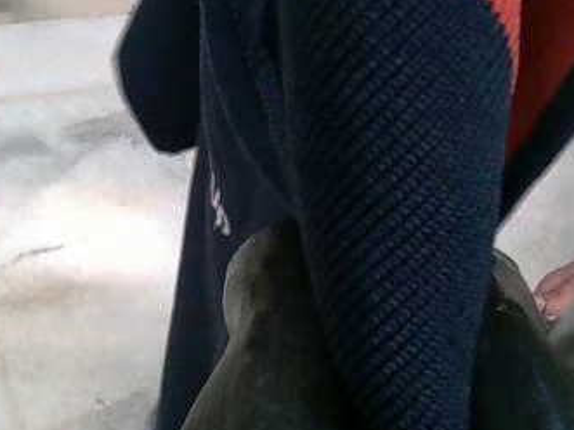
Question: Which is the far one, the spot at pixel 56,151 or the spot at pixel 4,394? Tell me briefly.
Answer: Farther: the spot at pixel 56,151

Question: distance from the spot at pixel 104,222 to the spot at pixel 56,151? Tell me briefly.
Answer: Close to 0.120 m.

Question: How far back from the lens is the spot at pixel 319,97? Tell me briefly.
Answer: About 0.060 m from the camera.

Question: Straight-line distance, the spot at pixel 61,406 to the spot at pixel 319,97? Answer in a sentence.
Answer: That's roughly 0.797 m.

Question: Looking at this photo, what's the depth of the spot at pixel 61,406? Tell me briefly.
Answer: 0.782 m or so.

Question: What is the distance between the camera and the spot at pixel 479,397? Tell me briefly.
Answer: Estimated at 0.063 m.

